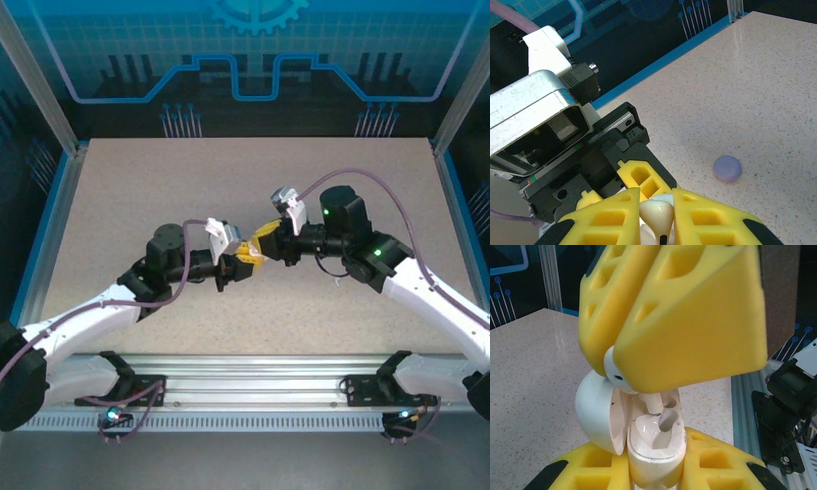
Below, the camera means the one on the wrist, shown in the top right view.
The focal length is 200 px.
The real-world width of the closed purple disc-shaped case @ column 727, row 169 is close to 5.0 centimeters.
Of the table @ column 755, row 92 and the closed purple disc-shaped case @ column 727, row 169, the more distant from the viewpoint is the table.
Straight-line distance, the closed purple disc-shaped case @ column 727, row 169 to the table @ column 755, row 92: 22.0 centimeters.
